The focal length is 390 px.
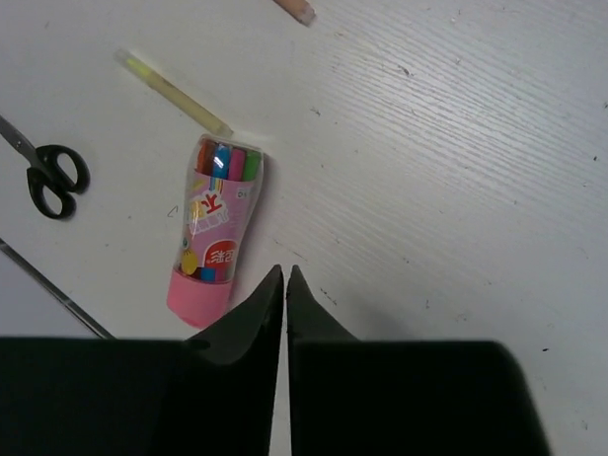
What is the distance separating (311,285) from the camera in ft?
0.88

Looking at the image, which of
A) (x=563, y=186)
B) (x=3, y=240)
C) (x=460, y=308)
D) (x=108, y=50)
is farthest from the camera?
(x=3, y=240)

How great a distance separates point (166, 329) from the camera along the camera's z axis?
0.31 metres

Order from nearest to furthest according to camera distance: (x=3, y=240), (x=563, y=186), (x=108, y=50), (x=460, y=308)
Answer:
(x=563, y=186) < (x=460, y=308) < (x=108, y=50) < (x=3, y=240)

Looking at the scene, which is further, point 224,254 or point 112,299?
point 112,299

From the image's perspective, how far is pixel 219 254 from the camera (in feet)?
0.83

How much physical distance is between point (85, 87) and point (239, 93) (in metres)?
0.15

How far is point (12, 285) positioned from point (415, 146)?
39.0 cm

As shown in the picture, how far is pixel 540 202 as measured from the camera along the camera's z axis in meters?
0.22

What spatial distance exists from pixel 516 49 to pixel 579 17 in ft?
0.11

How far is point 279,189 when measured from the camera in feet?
0.89

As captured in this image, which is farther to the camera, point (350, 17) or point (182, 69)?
point (182, 69)

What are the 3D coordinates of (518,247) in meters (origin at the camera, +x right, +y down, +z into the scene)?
(0.126, 0.011, 0.225)

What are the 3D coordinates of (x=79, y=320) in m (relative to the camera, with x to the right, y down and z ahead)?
(-0.202, 0.083, 0.344)

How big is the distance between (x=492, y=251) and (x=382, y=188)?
76mm

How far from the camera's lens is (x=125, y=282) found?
32.4 centimetres

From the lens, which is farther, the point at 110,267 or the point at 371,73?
the point at 110,267

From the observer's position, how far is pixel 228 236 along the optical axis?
0.25m

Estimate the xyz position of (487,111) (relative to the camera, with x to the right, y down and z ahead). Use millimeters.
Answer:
(107, -69, 226)

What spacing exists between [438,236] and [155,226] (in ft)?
0.71

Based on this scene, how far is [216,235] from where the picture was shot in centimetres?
24.9

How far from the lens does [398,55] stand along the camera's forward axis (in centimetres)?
24.0

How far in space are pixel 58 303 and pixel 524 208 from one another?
384mm
